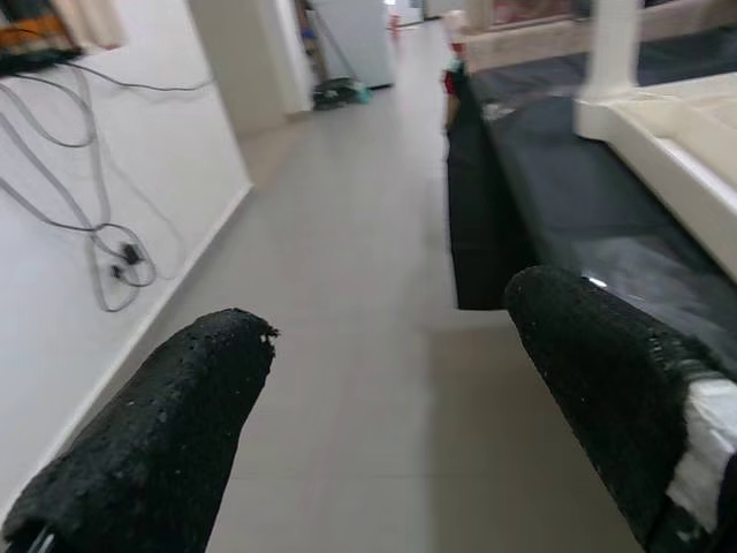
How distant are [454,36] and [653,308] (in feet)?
3.51

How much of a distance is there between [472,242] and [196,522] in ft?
3.05

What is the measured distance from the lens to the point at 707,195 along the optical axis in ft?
0.96

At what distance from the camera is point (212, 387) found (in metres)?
0.07

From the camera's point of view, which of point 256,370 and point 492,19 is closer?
point 256,370

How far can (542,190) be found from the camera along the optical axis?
1.311ft

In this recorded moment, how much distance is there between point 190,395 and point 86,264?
1439 mm

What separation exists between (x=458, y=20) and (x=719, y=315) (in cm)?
116.6

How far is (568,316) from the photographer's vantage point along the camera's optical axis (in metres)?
0.08

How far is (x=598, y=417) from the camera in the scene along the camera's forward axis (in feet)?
0.24

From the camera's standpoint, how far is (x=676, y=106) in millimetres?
405

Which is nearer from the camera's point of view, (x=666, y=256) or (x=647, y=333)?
(x=647, y=333)

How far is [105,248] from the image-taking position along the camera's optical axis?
4.436ft

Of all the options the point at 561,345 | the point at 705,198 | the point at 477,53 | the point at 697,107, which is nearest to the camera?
the point at 561,345

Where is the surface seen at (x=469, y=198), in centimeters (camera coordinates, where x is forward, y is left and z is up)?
(89.4, -18.1, 14.8)

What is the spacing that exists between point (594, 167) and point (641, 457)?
0.40 metres

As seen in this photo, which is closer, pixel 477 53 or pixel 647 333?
pixel 647 333

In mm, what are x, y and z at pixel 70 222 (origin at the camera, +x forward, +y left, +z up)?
(1239, 811, 143)

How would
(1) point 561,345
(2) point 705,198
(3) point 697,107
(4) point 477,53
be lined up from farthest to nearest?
(4) point 477,53
(3) point 697,107
(2) point 705,198
(1) point 561,345

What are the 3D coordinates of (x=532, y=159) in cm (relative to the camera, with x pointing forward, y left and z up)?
(45.2, -15.3, 11.3)

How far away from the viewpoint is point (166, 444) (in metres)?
0.06

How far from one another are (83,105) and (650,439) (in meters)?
1.58

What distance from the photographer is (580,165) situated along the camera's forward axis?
421 mm
